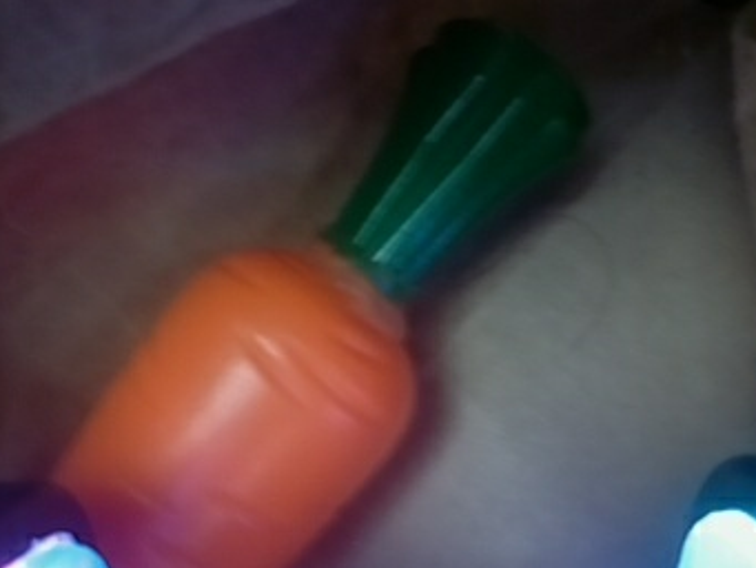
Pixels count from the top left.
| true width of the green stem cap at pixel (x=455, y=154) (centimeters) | 1.7 |
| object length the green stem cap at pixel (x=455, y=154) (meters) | 0.031 |
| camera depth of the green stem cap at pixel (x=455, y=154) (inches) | 3.2 |
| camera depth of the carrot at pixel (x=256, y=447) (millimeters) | 75 |
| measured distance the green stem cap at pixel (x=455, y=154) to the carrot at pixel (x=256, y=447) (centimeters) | 3.8 |
